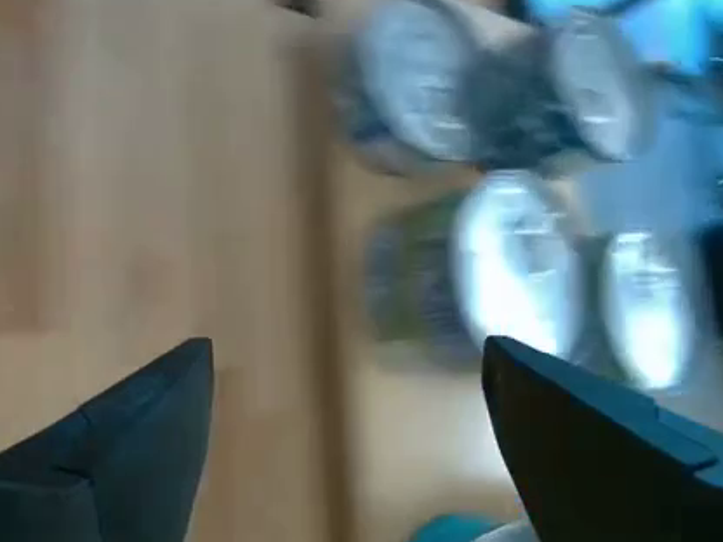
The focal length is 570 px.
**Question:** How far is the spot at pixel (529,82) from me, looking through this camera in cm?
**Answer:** It's about 28.3 cm away.

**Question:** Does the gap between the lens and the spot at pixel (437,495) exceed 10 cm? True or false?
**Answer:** True.

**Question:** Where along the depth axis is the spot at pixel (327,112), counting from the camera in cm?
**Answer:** Somewhere near 27.8 cm.

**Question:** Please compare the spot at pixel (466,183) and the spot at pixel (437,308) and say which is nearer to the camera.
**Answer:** Should be the spot at pixel (437,308).

